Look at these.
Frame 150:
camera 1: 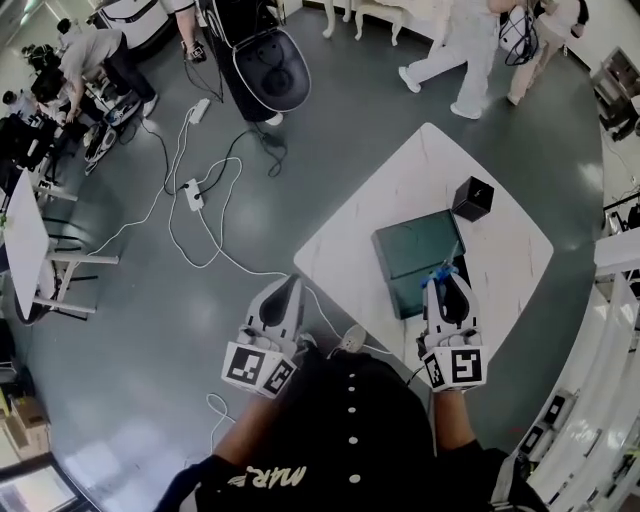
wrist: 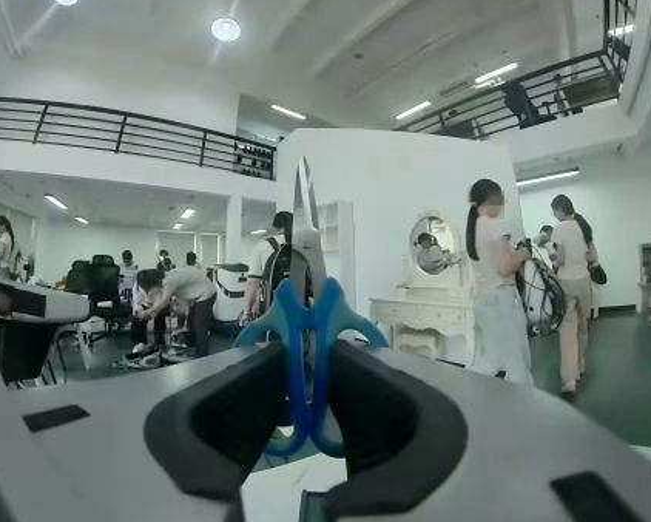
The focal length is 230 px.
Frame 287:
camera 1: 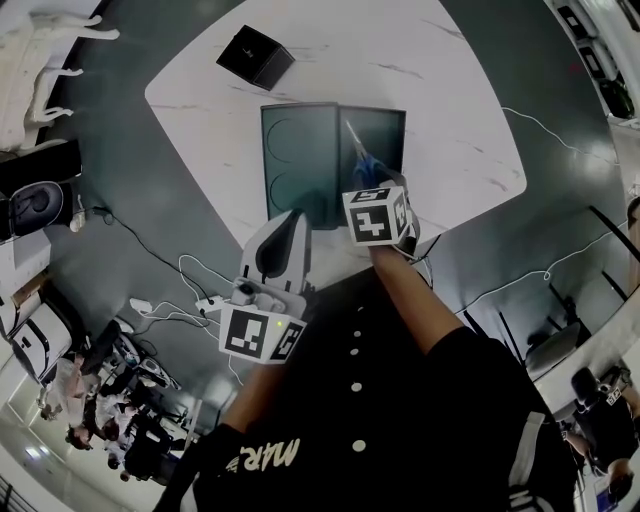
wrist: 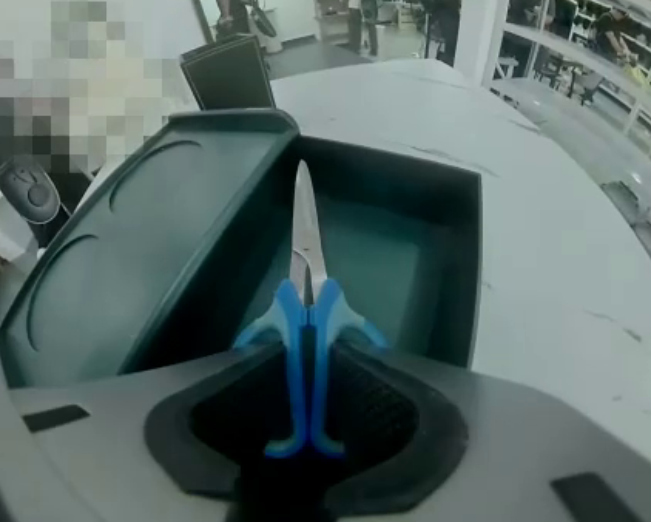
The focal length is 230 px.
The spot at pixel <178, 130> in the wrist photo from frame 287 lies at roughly 0.17 meters from the camera.
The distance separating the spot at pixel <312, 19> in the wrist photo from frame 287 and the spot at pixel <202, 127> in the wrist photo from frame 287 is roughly 4.97 meters.
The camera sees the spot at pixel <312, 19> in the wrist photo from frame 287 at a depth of 2.85 meters.
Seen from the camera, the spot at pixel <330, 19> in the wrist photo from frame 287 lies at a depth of 2.86 meters.
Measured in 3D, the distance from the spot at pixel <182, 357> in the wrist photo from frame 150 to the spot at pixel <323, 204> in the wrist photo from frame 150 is 2.57 meters.
